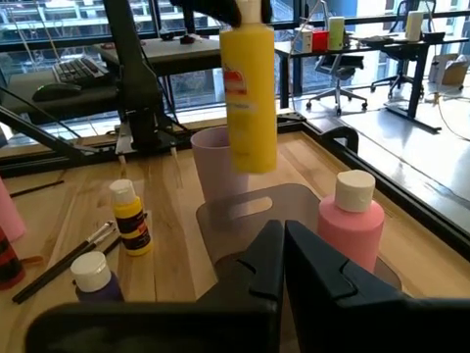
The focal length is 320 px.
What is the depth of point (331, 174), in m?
0.583
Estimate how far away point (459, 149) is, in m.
2.619
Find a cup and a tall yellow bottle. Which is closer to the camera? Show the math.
Cup: at (223, 181), depth ~ 41.2 cm
Tall yellow bottle: at (247, 47), depth ~ 26.8 cm
Compare the depths: 26.8 < 41.2
Closer to the camera: tall yellow bottle
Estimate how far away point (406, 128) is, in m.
3.054
